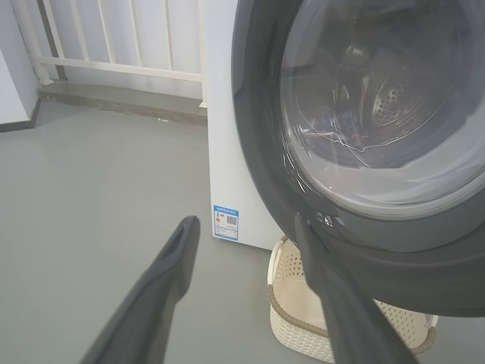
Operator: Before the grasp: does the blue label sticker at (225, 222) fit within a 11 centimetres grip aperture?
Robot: yep
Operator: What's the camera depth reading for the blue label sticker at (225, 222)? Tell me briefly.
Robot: Close to 66.8 centimetres.
